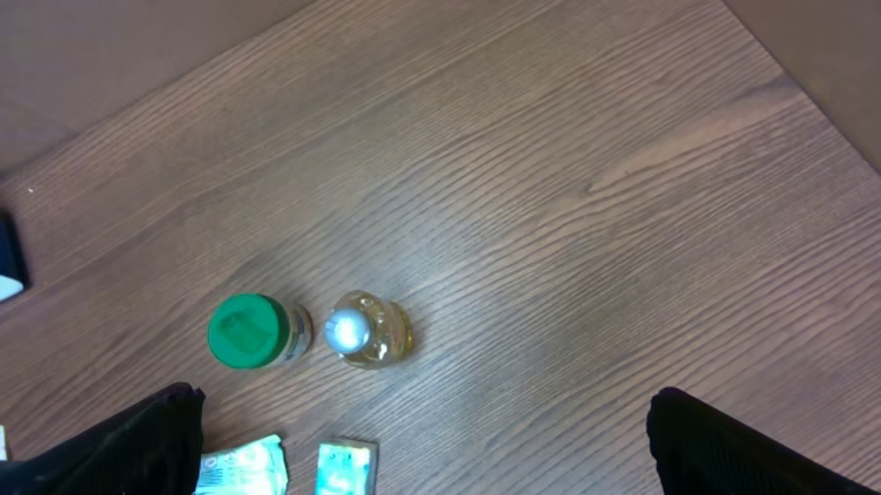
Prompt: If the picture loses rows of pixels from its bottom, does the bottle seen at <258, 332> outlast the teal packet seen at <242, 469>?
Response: yes

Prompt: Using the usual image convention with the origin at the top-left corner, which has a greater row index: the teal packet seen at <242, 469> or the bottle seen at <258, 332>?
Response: the teal packet

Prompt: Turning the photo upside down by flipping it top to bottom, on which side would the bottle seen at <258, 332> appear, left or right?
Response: left

